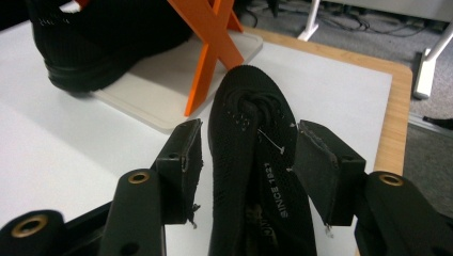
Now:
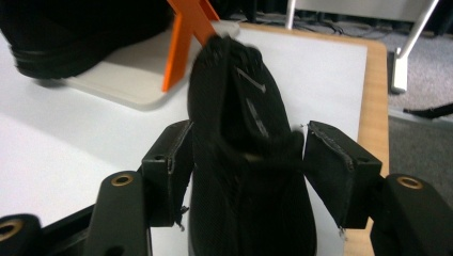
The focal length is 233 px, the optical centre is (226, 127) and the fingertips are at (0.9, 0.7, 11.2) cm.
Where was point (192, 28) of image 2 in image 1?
[218, 54]
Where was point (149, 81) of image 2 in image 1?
[171, 102]
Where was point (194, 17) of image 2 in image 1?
[220, 44]
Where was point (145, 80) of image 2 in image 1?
[168, 100]
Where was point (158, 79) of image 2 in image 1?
[181, 100]
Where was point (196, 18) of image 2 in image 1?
[221, 45]
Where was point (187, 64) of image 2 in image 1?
[211, 85]
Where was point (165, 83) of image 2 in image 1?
[187, 109]
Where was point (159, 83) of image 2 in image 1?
[182, 106]
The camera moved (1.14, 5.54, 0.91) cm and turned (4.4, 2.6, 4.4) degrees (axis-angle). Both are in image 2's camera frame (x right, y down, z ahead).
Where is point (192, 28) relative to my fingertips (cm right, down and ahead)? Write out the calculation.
Same point in image 1: (218, 54)
Lens distortion: small
Corrected for the turn = (218, 54) rotated by (-4.4, -2.6, -4.4) degrees = (203, 74)
Disparity in y = 74 - 28 = 46 px
Pixels from centre = 74 - 127 = -53 px
Depth = (focal length * move down - pixels from centre * move ahead) / disparity = (233 * 5.54 - (-53) * 0.91) / 46 = (1290.82 - (-48.23)) / 46 = 1339.05 / 46 = 29.1 cm
Right of the camera = (x - centre x) * depth / focal length = (192 - 226) * 29.1 / 233 = -4.2 cm
Down from the camera = (y - centre y) * depth / focal length = (28 - 127) * 29.1 / 233 = -12.4 cm
Offset = (right, down, depth) - fingertips = (-4.2, -12.4, 29.1) - (0.9, 0.7, 11.2) = (-5.1, -13.1, 17.9) cm
Between the fingers? no
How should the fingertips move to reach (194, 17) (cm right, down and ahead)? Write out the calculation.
Same point in image 1: (220, 44)
Lens distortion: small
Corrected for the turn = (220, 44) rotated by (-4.4, -2.6, -4.4) degrees = (204, 65)
Disparity in y = 65 - 17 = 48 px
Pixels from centre = 65 - 127 = -62 px
Depth = (focal length * move down - pixels from centre * move ahead) / disparity = (233 * 5.54 - (-62) * 0.91) / 48 = (1290.82 - (-56.42)) / 48 = 1347.24 / 48 = 28.1 cm
Right of the camera = (x - centre x) * depth / focal length = (194 - 226) * 28.1 / 233 = -3.9 cm
Down from the camera = (y - centre y) * depth / focal length = (17 - 127) * 28.1 / 233 = -13.3 cm
Offset = (right, down, depth) - fingertips = (-3.9, -13.3, 28.1) - (0.9, 0.7, 11.2) = (-4.8, -14.0, 16.9) cm
Between the fingers? no
